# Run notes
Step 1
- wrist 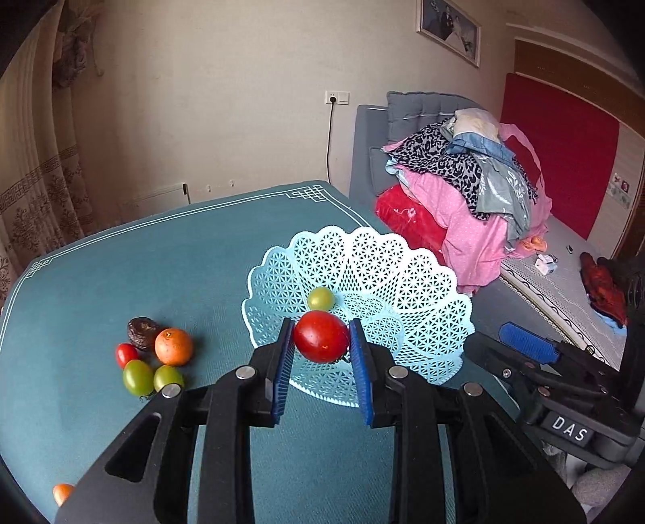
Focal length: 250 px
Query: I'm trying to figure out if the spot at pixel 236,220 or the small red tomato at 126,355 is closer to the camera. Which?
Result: small red tomato at 126,355
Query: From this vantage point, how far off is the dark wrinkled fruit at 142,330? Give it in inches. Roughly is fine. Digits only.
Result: 8
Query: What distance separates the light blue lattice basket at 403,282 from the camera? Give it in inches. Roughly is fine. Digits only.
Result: 11
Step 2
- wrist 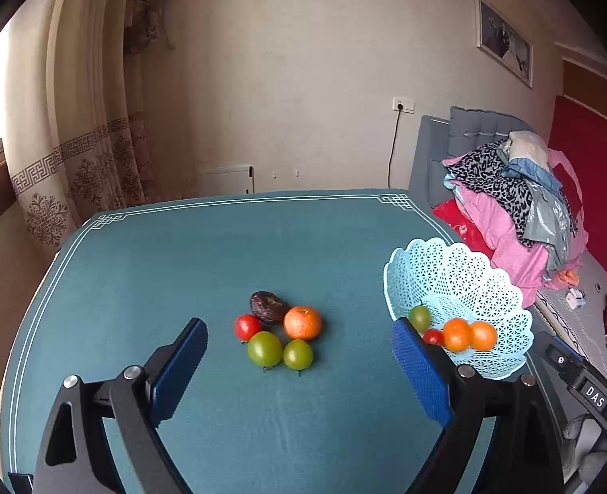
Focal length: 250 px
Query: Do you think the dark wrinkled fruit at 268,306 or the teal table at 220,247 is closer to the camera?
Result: dark wrinkled fruit
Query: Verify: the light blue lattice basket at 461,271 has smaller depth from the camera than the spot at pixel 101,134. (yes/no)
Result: Yes
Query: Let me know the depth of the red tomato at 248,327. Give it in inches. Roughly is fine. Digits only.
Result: 9
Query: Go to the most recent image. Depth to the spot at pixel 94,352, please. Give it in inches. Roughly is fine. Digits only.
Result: 8
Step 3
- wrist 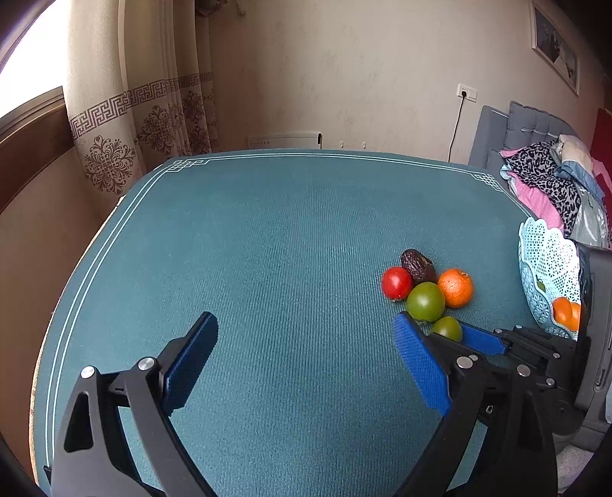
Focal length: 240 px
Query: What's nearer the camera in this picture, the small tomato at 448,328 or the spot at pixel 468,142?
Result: small tomato at 448,328
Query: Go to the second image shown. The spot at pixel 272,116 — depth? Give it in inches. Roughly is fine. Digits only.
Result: 49
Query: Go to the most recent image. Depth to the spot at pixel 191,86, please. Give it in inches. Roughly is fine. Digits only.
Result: 27
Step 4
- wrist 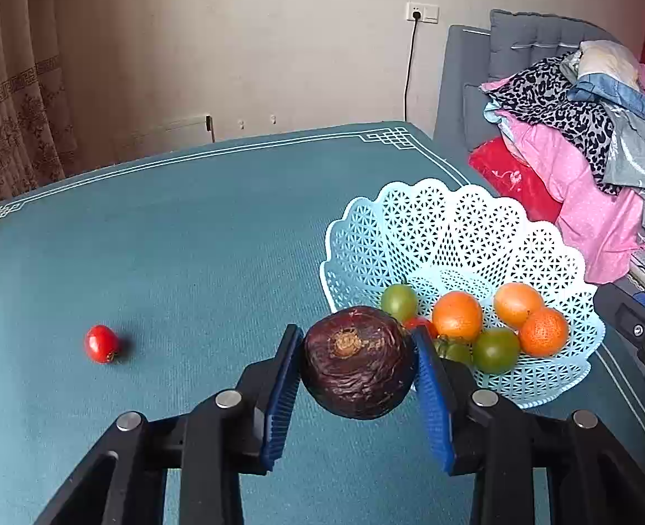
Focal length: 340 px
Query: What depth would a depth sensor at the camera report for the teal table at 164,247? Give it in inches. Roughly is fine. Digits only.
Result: 13
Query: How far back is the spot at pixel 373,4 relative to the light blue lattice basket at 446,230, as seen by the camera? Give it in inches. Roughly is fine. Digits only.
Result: 33
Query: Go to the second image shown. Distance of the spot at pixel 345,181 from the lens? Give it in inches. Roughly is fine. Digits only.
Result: 62
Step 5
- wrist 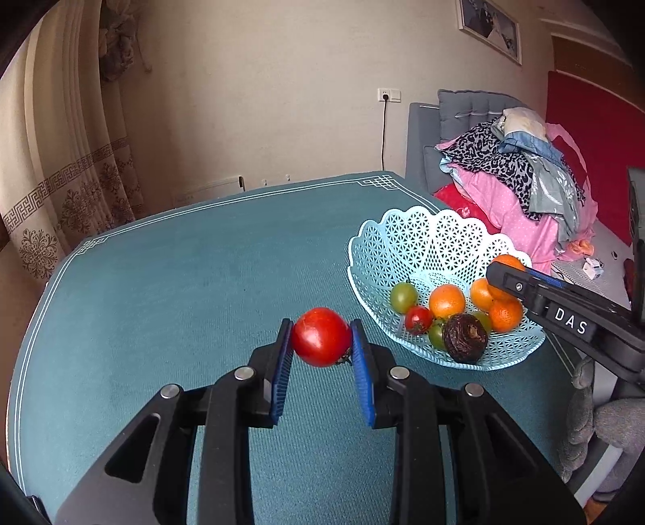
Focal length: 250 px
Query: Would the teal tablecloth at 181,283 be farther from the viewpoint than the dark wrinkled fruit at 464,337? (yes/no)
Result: Yes
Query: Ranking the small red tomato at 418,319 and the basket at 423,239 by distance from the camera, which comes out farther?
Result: basket
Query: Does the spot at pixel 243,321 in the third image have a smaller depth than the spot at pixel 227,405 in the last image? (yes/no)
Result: No
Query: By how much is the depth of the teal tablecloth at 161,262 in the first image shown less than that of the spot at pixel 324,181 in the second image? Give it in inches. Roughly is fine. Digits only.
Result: 49
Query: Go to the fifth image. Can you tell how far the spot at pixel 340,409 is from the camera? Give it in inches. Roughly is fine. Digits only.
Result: 7
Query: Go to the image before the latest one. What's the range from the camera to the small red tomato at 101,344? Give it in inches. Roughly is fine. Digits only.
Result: 8
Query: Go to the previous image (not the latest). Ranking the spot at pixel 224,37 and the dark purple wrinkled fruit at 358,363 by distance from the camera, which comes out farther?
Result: spot at pixel 224,37
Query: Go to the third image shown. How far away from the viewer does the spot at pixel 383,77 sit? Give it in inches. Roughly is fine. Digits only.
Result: 39
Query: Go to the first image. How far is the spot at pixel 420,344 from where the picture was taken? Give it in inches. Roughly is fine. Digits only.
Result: 9
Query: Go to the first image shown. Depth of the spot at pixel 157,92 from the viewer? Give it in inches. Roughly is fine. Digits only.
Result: 32
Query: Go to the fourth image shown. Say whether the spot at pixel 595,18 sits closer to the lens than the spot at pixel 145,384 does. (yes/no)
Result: No
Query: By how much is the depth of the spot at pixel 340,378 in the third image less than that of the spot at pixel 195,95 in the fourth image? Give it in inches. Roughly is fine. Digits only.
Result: 41
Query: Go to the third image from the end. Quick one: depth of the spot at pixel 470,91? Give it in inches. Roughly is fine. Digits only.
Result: 39
